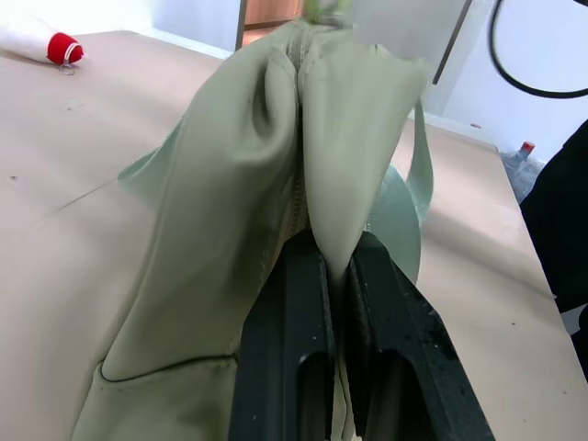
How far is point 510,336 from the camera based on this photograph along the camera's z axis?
10.33 inches

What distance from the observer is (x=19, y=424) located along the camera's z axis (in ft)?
0.492

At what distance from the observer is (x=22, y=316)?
0.191 metres

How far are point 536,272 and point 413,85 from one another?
0.319 metres

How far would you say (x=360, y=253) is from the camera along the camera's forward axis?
0.235 ft

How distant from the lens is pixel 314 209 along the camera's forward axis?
7.7 cm

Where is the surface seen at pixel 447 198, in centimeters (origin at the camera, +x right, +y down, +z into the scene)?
(17.8, -2.3, 43.3)

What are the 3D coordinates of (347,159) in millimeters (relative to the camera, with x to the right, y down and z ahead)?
(11, -13, 82)

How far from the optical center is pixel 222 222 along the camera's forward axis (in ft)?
0.278

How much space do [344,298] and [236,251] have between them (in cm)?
3.1

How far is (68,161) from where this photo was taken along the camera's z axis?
317 millimetres

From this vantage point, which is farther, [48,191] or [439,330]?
[48,191]

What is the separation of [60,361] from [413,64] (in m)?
0.203

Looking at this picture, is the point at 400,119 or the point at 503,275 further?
the point at 503,275

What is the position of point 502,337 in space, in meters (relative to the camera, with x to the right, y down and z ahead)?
(0.147, 0.087, 0.260)

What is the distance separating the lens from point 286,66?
0.317 ft

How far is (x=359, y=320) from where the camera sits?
0.208 feet

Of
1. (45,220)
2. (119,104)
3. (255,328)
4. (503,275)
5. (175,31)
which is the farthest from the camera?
(175,31)

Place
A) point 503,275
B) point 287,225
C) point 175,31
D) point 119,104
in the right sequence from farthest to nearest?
point 175,31, point 119,104, point 503,275, point 287,225

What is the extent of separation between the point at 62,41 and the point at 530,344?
2.064 ft

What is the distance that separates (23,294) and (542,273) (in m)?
0.411

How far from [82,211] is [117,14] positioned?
67.2 cm

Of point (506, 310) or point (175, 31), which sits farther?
point (175, 31)
